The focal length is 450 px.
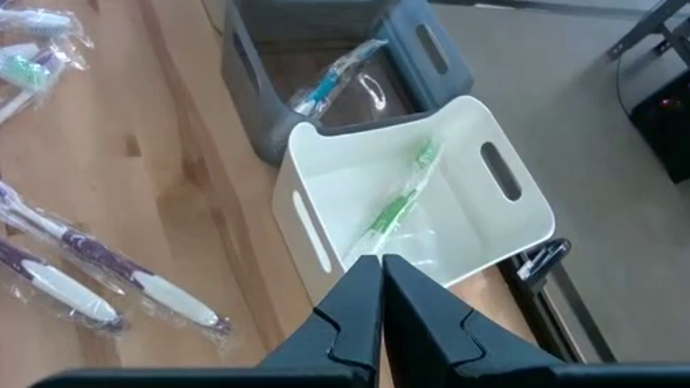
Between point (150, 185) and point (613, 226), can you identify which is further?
point (613, 226)

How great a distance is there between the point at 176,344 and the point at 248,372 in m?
0.275

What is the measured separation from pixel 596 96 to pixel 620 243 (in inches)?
35.06

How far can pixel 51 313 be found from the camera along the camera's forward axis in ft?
0.847

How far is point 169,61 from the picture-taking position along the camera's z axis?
37.9 cm

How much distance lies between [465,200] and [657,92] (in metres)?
2.336

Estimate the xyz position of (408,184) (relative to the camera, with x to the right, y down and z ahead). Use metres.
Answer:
(0.057, -0.009, 0.404)

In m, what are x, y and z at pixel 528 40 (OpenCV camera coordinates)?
(0.966, -0.807, 2.332)

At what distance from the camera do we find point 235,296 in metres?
0.307

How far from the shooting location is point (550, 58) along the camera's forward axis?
2.334 metres

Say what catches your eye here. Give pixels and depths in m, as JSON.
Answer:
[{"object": "white bin", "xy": [501, 220], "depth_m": 0.390}, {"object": "green toothbrush", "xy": [406, 194], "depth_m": 0.397}]

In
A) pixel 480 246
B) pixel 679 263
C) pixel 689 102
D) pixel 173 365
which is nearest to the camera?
pixel 173 365

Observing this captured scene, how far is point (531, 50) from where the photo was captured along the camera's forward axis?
90.47 inches

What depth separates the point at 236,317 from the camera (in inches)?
11.85

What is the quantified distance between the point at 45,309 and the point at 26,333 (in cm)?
1.6

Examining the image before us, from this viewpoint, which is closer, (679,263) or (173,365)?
(173,365)

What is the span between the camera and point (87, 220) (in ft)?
0.958

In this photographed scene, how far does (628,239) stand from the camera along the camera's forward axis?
185.7 centimetres
